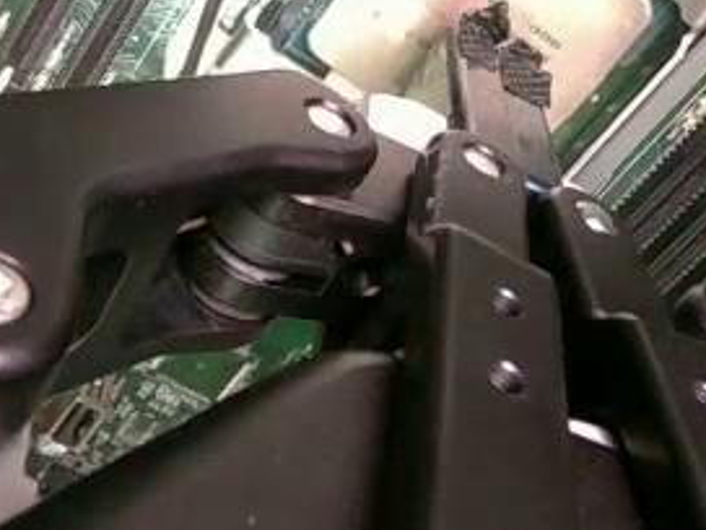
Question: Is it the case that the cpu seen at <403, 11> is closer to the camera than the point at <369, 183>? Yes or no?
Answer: No.

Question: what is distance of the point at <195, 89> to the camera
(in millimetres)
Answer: ~106 mm.

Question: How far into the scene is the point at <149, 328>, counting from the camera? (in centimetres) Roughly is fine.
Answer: ~11 cm.

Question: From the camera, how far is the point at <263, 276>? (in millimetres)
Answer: ~111 mm.

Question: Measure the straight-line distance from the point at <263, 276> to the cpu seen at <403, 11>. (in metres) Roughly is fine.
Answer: ~0.06 m.

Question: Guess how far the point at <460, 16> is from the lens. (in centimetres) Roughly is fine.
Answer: ~15 cm.

